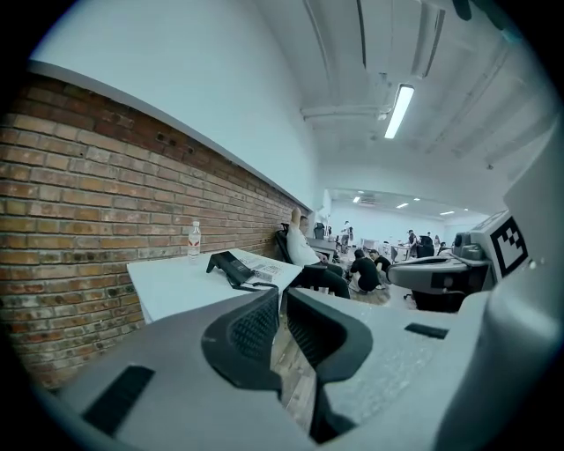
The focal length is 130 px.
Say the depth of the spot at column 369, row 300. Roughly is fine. Its depth is about 185 cm.
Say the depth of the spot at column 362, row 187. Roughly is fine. Its depth is about 295 cm.
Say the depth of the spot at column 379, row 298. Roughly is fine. Its depth is about 193 cm.
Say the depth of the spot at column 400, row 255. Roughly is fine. Its depth is about 328 cm.
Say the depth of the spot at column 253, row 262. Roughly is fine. Its depth is about 75 cm.
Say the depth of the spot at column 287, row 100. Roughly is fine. Its depth is about 132 cm.
